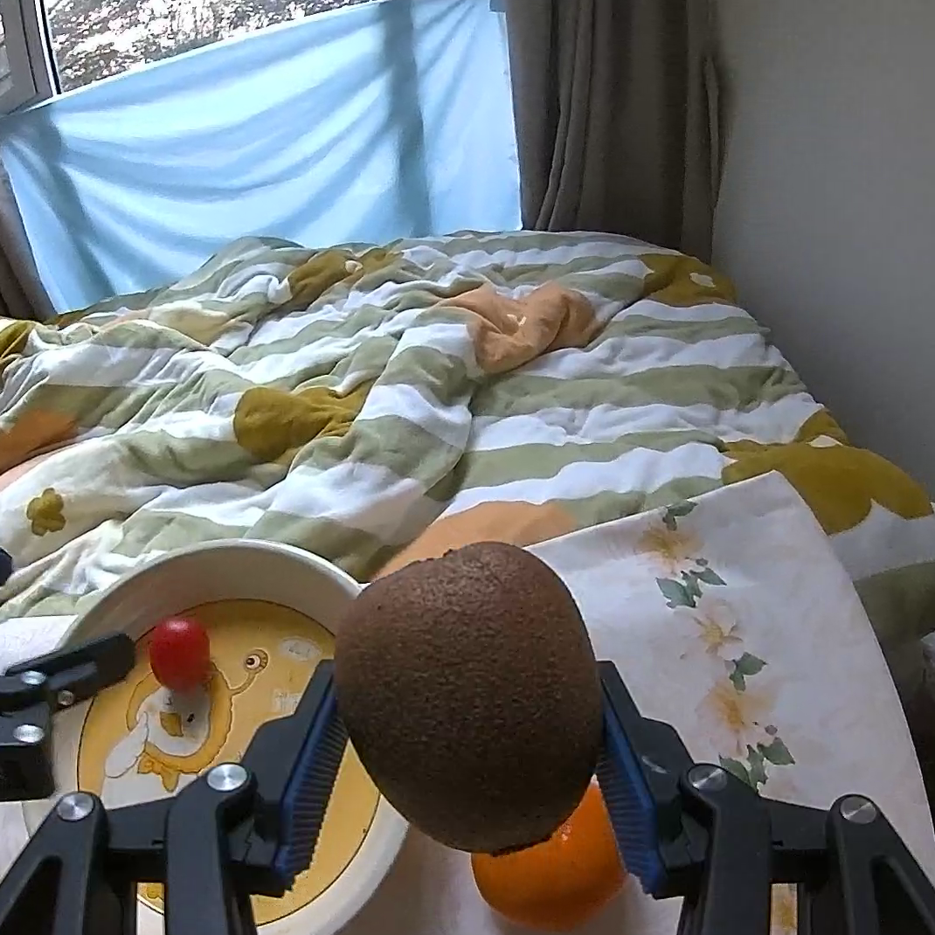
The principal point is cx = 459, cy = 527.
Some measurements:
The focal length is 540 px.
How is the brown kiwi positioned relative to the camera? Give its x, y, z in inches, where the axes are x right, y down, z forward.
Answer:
[0.0, 1.0, 3.4]
